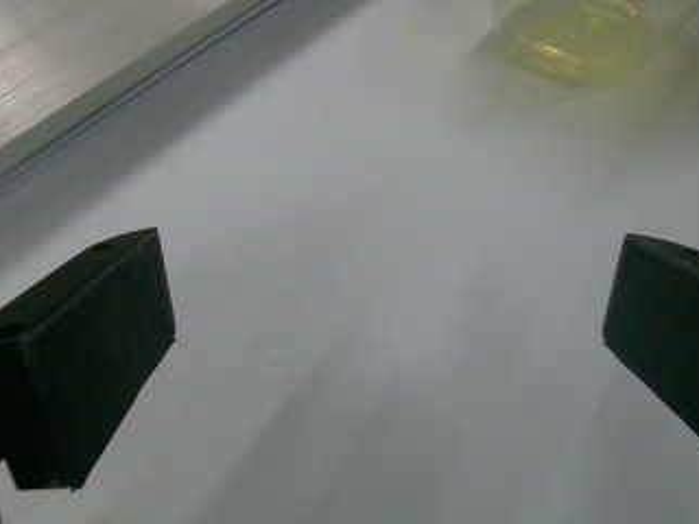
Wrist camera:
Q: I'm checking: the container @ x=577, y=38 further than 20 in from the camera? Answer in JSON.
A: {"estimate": false}
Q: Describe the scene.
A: Two dark gripper fingers reach in from the left and right edges over a plain, pale grey-white surface. A translucent object with a yellowish base is partly visible at the top right. A light grey, metallic-looking edge or panel crosses the top left corner.
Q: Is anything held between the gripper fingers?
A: No, nothing is.
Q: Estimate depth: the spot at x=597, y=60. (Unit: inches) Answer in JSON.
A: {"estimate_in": 8.3}
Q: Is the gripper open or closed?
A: Open.
